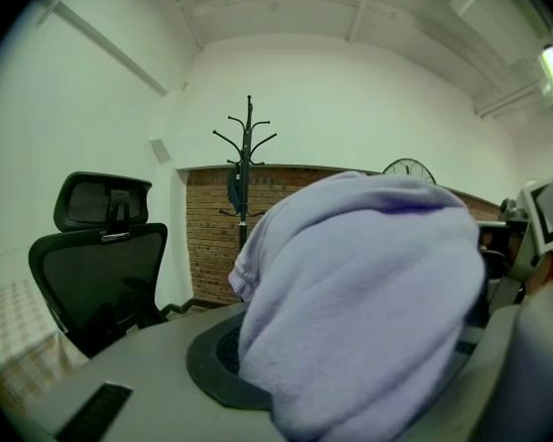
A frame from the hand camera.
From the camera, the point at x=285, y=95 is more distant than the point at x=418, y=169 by 375 mm.
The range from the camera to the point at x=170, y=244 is 1192 mm.
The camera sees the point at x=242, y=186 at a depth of 858 mm.
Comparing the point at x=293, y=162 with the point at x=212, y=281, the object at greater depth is the point at x=212, y=281.
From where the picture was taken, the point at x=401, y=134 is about 972 mm away.
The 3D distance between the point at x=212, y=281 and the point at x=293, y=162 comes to 1341 mm.
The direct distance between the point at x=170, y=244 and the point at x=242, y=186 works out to 912 mm.
